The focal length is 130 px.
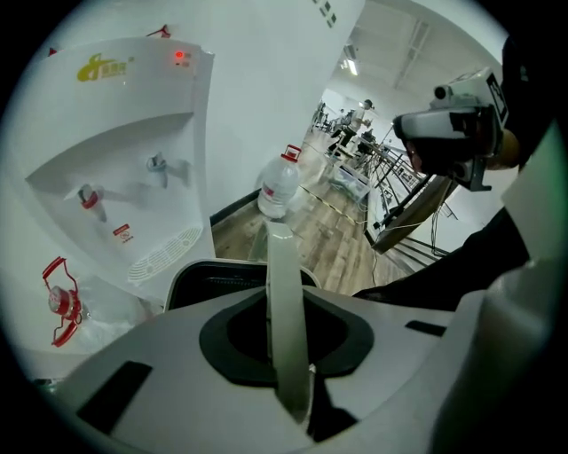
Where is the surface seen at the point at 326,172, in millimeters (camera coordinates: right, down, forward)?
(700, -838, 2014)

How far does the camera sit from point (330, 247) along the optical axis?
102.3 cm

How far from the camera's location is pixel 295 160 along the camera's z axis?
766 mm

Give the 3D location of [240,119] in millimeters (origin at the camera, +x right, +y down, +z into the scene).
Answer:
(-186, -462, 483)

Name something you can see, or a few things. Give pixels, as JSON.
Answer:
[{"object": "yellow logo", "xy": [105, 66]}, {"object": "small red-and-white sticker", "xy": [122, 233]}]

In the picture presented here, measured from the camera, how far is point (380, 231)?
1.19 meters

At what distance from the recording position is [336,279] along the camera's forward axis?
854 millimetres

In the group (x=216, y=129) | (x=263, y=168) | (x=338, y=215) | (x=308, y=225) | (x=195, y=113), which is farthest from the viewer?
(x=338, y=215)

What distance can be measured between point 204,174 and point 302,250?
802mm

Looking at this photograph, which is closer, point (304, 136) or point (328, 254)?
point (328, 254)

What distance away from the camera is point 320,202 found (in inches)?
54.82

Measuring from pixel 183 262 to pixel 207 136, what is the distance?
45.9 centimetres

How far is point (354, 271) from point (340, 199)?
940 millimetres

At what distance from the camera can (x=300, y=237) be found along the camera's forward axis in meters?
1.00

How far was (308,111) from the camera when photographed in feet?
2.81

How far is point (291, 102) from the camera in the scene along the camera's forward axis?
0.64 meters

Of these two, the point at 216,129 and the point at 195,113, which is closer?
the point at 195,113

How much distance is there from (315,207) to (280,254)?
1.25 metres
